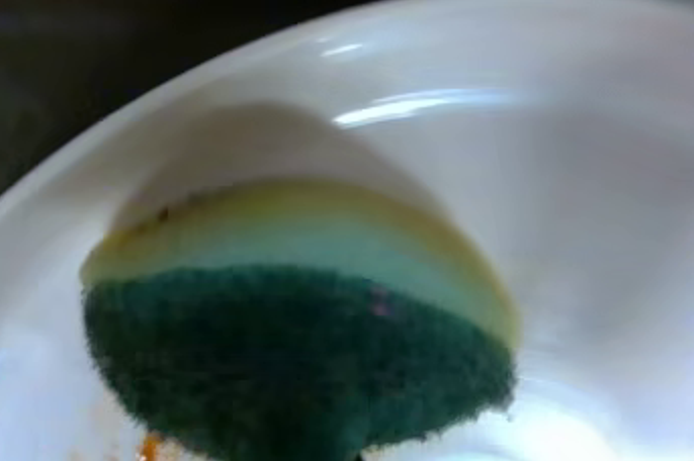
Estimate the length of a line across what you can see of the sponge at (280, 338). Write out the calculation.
Physical size: about 5.3 cm
Opposite edges: (154, 431), (440, 223)
Apparent size = sqrt((440 - 154)^2 + (431 - 223)^2) = 354 px
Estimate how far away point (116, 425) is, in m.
0.102
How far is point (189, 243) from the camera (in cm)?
8.9
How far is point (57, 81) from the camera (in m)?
0.092
